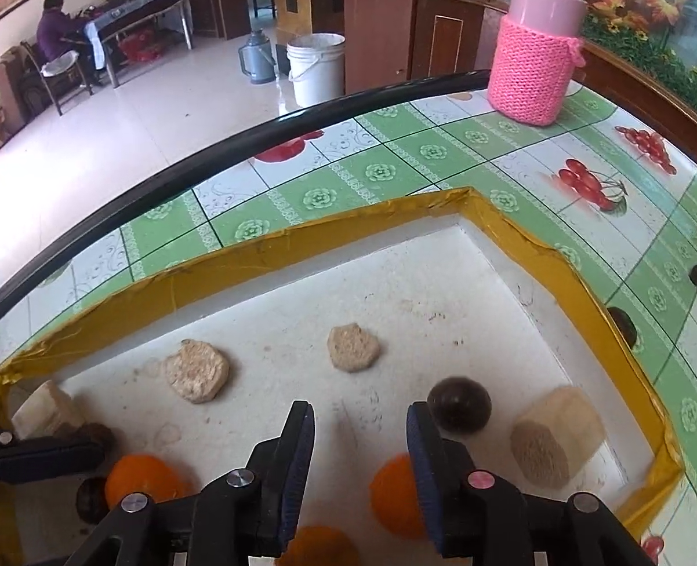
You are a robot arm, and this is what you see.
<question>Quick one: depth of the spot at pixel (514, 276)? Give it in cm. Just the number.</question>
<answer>17.4</answer>
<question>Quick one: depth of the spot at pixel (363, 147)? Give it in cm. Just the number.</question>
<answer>25.9</answer>
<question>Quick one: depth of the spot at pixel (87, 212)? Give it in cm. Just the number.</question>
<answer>138.2</answer>
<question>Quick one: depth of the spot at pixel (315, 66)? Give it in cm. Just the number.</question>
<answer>150.5</answer>
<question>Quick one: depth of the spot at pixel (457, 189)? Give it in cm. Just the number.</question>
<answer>18.2</answer>
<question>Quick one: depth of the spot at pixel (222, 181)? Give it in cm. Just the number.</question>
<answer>23.9</answer>
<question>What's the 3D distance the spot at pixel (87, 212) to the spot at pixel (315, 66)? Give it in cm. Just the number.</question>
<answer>130.8</answer>
